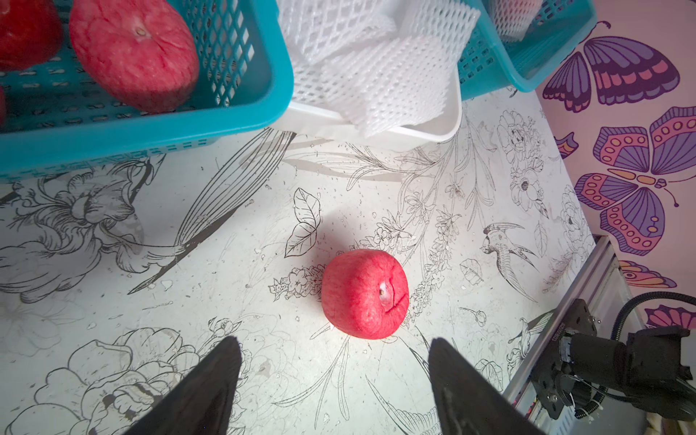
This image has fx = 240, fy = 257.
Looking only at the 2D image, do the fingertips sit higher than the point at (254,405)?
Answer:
yes
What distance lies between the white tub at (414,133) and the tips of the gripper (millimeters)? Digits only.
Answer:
205
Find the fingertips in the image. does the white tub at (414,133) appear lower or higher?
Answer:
higher
